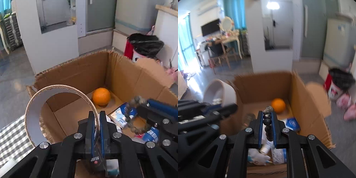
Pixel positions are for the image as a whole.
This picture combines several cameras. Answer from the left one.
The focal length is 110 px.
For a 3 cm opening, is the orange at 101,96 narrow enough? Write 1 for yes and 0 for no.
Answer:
0
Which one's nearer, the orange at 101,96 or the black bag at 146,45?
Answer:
orange
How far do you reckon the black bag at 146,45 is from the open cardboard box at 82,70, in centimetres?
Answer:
90.5
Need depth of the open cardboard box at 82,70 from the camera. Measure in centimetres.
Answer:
29.6
